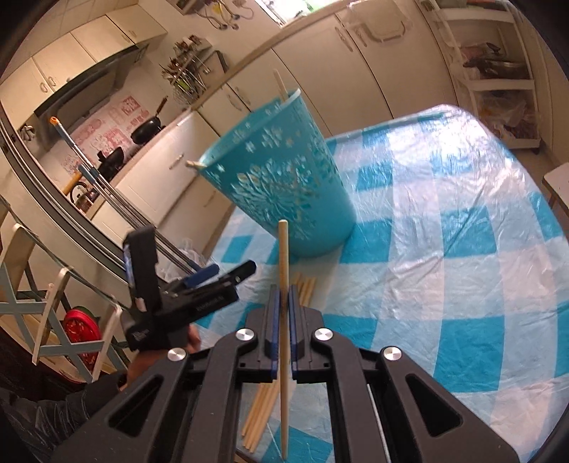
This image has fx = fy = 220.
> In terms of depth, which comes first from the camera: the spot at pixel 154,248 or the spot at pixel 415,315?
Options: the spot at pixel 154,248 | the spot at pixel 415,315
the spot at pixel 415,315
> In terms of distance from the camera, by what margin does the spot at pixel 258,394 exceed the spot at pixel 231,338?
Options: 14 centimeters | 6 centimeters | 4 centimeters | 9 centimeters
9 centimeters
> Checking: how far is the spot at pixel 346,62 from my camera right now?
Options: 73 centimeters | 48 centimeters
73 centimeters
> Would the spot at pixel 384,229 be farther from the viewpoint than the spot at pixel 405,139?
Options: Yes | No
No
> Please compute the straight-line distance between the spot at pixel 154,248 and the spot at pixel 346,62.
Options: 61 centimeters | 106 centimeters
106 centimeters
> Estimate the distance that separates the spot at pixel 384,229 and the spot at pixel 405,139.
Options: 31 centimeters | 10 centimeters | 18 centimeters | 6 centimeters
18 centimeters
